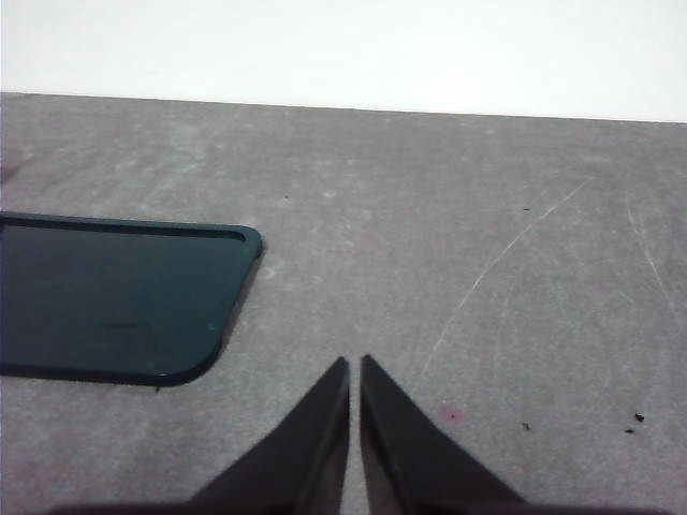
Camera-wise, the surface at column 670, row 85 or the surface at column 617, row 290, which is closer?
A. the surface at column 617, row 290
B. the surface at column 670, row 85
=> A
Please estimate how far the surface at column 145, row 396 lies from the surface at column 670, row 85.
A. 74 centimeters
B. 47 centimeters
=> A
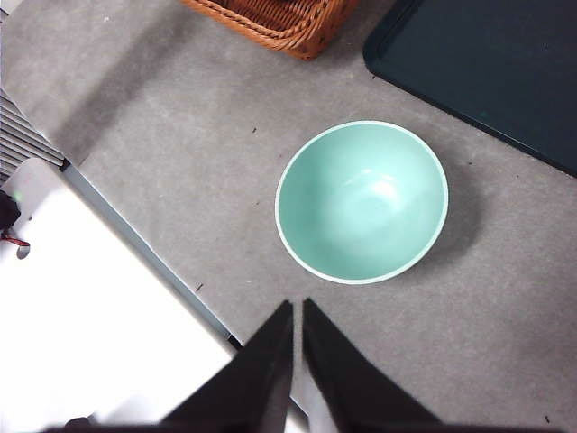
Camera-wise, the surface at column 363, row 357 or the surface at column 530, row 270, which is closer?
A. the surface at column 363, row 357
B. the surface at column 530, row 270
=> A
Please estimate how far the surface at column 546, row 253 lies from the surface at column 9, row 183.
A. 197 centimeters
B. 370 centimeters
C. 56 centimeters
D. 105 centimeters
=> C
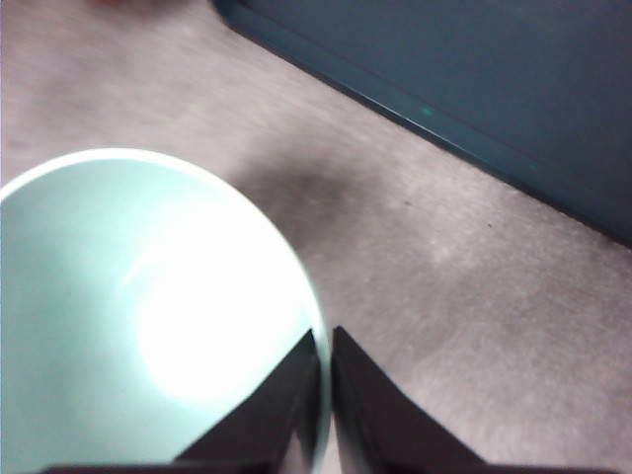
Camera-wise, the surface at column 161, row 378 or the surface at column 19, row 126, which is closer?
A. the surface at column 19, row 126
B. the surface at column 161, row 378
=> B
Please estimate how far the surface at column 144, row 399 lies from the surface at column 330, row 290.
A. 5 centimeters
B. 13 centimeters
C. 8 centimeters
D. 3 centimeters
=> C
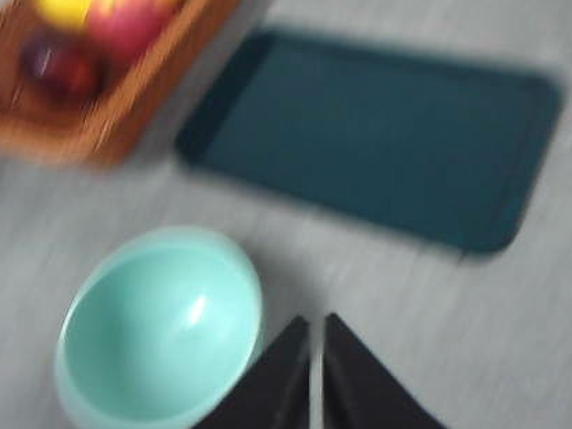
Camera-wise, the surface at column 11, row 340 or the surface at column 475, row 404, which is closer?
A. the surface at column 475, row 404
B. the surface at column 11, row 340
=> A
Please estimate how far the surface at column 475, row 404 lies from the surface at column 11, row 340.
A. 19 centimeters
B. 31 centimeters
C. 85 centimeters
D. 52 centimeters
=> B
